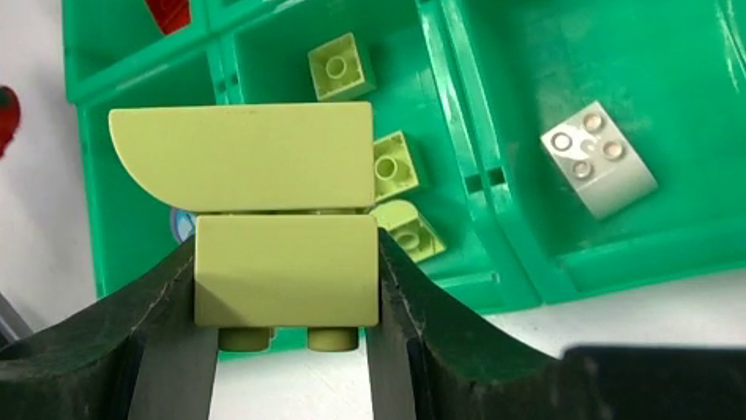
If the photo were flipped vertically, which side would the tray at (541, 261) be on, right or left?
right
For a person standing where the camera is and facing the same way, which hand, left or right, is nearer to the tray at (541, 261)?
right
